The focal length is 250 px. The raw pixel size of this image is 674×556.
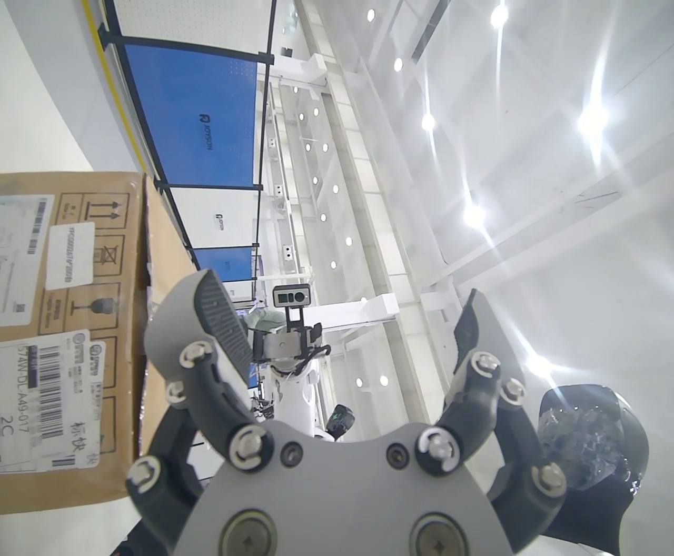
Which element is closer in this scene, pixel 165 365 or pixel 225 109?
pixel 165 365

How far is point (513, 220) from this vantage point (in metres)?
3.269

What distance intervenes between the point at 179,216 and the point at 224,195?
66.8 centimetres

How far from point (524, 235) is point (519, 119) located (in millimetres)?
1470

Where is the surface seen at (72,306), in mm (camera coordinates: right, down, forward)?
(-182, 19, 158)

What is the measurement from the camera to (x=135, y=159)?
2122 mm

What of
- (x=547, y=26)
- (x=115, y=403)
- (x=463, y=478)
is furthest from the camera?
(x=547, y=26)

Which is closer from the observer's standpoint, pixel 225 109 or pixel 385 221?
pixel 225 109

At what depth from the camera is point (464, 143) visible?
3.692 m

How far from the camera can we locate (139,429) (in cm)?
15.2

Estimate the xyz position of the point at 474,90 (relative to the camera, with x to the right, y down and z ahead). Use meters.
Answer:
(1.861, -2.691, 3.461)

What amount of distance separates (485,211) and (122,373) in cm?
417.4

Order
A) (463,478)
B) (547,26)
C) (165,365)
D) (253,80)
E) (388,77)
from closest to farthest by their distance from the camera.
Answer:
(463,478), (165,365), (253,80), (547,26), (388,77)

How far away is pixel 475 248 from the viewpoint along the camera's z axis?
3.720m

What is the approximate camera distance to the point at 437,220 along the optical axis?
13.976 ft

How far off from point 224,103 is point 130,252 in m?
2.531

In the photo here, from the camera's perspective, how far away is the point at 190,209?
3014mm

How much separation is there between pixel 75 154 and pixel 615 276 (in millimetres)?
3842

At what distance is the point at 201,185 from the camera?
109.01 inches

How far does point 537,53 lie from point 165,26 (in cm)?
389.7

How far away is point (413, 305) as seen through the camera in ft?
15.645

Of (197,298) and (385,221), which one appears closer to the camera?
(197,298)

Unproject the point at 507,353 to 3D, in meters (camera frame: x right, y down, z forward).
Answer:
(0.056, 0.026, 0.085)
